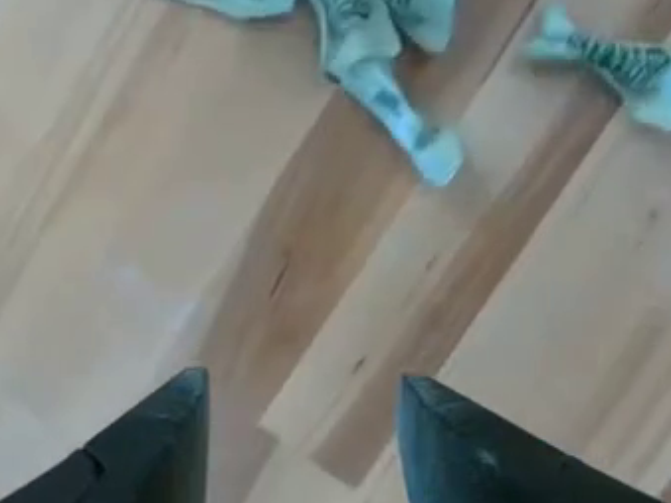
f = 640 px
<question>Please report the distance between the fingertips and the pale green packet at (656, 78).</question>
<answer>18.9 centimeters</answer>
